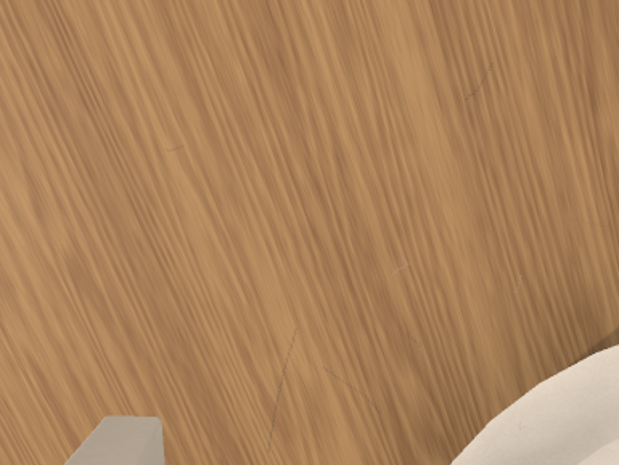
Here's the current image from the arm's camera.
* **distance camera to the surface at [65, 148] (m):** 0.178
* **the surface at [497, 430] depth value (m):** 0.165
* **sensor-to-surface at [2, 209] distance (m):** 0.185
